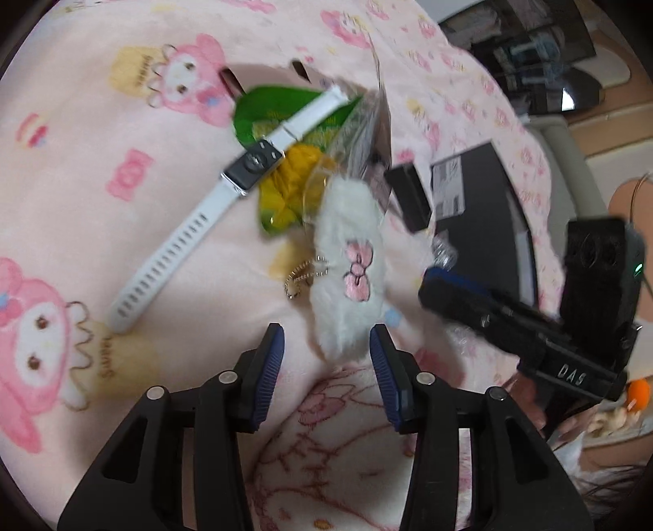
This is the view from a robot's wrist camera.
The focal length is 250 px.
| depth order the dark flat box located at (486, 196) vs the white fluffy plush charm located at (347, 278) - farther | the dark flat box |
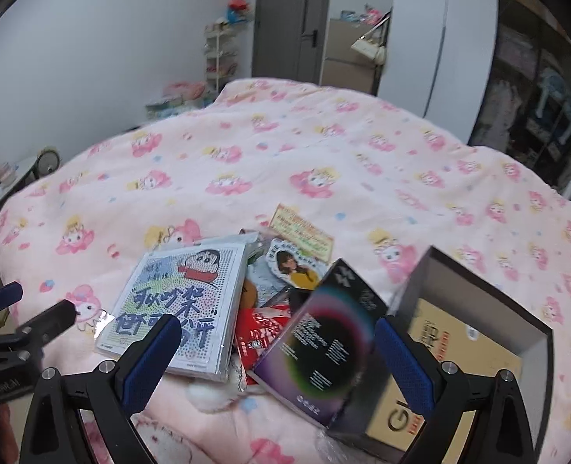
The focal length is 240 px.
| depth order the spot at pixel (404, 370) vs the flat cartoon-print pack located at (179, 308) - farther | the flat cartoon-print pack located at (179, 308) |
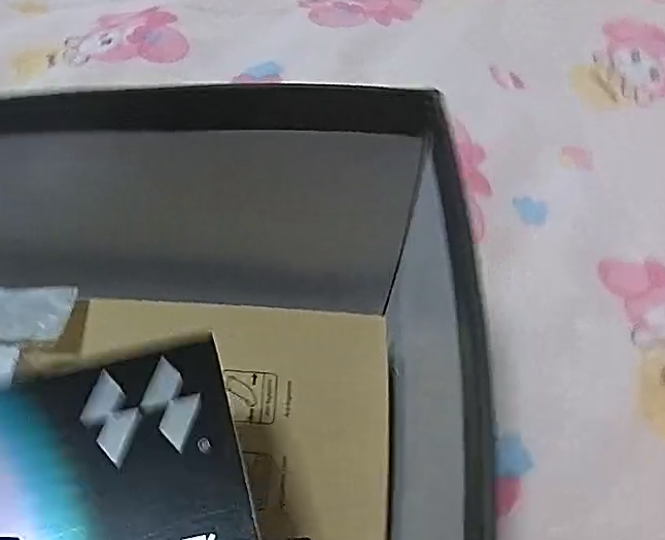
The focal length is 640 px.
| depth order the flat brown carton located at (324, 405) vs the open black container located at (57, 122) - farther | the flat brown carton |
